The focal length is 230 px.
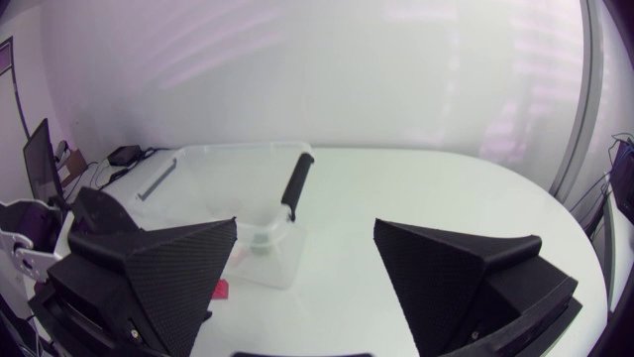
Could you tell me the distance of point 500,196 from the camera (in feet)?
1.316

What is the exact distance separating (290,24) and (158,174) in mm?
494

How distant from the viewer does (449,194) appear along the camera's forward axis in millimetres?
451

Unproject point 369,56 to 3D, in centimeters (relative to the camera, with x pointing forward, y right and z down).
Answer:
(53.1, 16.1, -29.3)

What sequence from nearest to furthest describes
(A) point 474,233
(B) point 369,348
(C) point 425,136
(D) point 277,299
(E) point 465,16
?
(B) point 369,348, (D) point 277,299, (A) point 474,233, (E) point 465,16, (C) point 425,136

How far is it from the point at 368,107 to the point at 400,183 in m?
0.240

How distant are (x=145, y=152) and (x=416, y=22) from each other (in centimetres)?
119.4

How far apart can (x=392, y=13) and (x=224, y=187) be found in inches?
22.87

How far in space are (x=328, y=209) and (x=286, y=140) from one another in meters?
0.339

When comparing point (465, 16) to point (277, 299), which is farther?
point (465, 16)

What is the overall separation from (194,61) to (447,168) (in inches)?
33.68

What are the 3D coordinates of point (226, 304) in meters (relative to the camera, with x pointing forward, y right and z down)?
(0.309, -0.137, 0.231)

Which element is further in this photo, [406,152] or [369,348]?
[406,152]

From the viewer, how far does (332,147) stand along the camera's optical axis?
2.347 ft

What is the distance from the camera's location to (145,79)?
723 mm

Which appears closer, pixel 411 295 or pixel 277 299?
pixel 411 295

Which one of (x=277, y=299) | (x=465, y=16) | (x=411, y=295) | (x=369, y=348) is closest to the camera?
(x=411, y=295)

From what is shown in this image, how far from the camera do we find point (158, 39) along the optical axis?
60.7 cm

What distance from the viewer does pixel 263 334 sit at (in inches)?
10.40

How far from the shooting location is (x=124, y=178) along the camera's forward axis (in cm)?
74.1

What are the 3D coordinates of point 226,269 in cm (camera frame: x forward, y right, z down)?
(35.9, -14.7, 18.4)

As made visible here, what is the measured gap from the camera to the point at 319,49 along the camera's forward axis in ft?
1.806

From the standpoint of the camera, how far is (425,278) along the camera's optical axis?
6.7 cm
